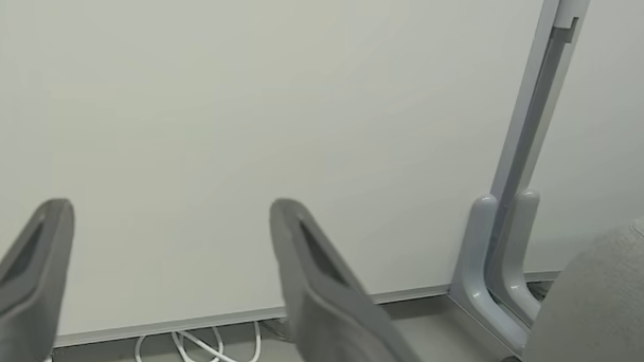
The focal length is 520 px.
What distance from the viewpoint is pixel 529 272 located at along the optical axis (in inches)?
39.46

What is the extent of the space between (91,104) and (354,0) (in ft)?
1.08

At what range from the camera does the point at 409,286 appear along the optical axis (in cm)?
89.4

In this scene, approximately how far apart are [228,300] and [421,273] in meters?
0.32

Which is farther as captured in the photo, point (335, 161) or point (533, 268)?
point (533, 268)

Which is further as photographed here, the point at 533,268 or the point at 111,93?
the point at 533,268

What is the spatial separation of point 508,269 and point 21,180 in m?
0.77

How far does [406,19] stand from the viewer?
678 mm

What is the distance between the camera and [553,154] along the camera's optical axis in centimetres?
89.6

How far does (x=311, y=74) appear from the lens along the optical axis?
65.5cm

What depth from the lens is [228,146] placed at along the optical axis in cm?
64.7

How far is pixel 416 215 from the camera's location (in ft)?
2.73

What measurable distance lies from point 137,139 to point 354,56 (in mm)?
286

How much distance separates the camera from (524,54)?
78.1 cm

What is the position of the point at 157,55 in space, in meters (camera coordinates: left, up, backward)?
(0.182, 0.142, -0.561)

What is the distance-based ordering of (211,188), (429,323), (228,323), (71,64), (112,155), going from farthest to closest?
(429,323) → (228,323) → (211,188) → (112,155) → (71,64)

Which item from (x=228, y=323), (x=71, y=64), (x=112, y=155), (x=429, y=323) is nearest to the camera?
(x=71, y=64)

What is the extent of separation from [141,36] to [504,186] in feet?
1.98

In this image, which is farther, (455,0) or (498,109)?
(498,109)

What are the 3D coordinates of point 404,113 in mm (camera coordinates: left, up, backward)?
(-104, 90, -739)

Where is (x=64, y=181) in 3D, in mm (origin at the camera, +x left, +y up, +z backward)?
(304, -1, -572)

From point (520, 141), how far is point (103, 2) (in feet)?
2.06

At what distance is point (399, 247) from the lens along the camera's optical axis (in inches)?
33.33
